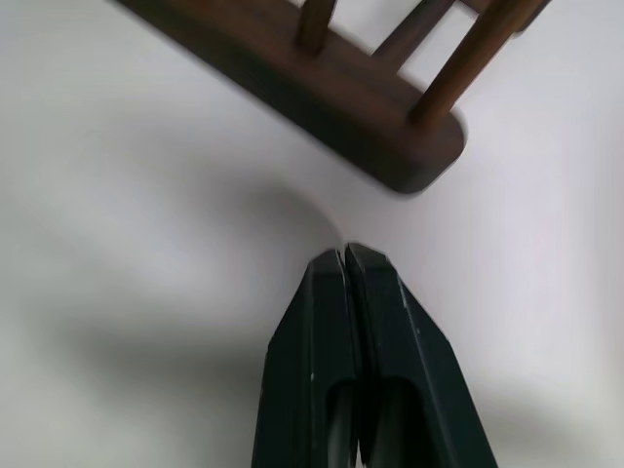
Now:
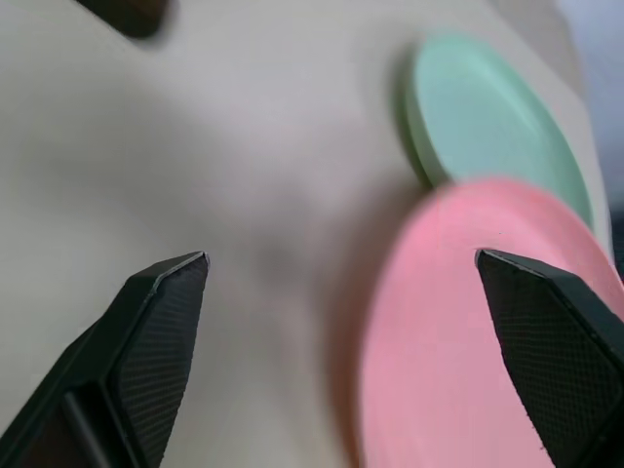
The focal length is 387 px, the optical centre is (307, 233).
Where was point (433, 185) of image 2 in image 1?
out of view
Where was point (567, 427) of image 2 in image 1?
on the gripper
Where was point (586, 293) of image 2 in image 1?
on the gripper
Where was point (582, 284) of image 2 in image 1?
on the gripper
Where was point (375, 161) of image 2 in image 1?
out of view
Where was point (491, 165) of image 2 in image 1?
out of view
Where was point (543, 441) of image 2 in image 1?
on the gripper
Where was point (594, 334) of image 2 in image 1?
on the gripper
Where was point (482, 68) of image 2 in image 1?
out of view
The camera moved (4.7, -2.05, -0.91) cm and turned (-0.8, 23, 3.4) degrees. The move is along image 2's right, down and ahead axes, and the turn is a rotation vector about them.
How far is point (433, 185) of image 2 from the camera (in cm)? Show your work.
In image 1: out of view, so can't triangulate
Depth ≈ 24.4 cm
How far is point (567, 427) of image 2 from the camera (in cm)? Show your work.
In image 1: it moves with the camera, so can't triangulate
Depth ≈ 6.8 cm
